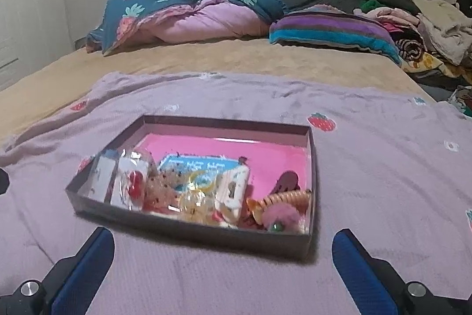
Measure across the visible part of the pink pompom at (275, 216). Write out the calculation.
Real span ≈ 3.9 cm
Opposite edges: (262, 215), (299, 218)
Apparent span = √((299 − 262)² + (218 − 215)²) = 37 px
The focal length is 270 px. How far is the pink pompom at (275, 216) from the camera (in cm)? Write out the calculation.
Distance = focal length × real span / apparent span = 270 × 3.9 / 37 = 28.5 cm
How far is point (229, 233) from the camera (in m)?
0.26
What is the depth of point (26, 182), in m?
0.38
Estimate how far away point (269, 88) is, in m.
0.65
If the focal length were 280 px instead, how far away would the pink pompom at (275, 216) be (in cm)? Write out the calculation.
Distance = focal length × real span / apparent span = 280 × 3.9 / 37 = 29.5 cm
